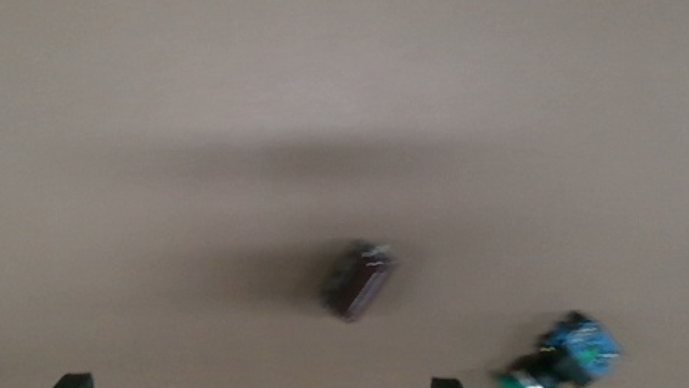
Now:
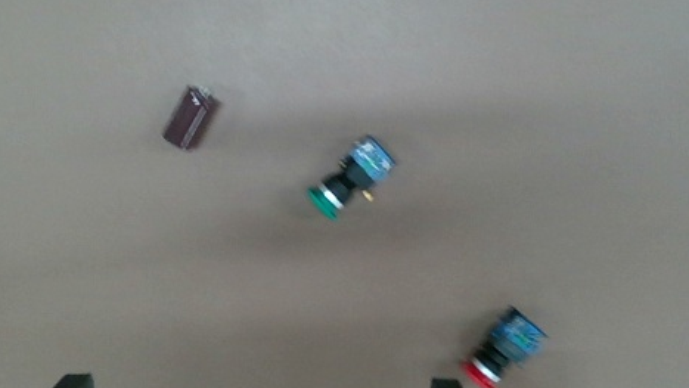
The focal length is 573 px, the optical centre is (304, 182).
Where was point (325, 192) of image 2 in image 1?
[531, 386]
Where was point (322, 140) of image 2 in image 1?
[520, 314]
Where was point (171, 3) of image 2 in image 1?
[346, 135]
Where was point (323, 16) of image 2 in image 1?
[536, 163]
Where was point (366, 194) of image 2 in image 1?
out of view
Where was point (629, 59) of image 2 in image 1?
out of view
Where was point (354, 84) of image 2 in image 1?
[567, 248]
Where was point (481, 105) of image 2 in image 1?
out of view
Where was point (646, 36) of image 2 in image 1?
out of view
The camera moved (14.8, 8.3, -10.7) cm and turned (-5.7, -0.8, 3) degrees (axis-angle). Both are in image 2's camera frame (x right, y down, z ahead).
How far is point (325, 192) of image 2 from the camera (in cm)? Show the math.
Match in image 1: (531, 386)
Lens distortion: small
Corrected for the turn = (531, 386) rotated by (5.7, 0.8, -3) degrees = (542, 313)
Shift in x = 542 - 325 = 217 px
Pixels from centre = 542 - 304 = 238 px
Depth = (focal length * move right - pixels from centre * move ahead) / shift = (573 * 14.8 - 238 * (-10.7)) / 217 = (8480.4 - (-2546.6)) / 217 = 11027 / 217 = 50.8 cm
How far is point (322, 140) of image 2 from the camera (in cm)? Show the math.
Match in image 1: (520, 314)
Lens distortion: small
Corrected for the turn = (520, 314) rotated by (5.7, 0.8, -3) degrees = (531, 244)
Shift in x = 531 - 322 = 209 px
Pixels from centre = 531 - 304 = 227 px
Depth = (focal length * move right - pixels from centre * move ahead) / shift = (573 * 14.8 - 227 * (-10.7)) / 209 = (8480.4 - (-2428.9)) / 209 = 10909.3 / 209 = 52.2 cm
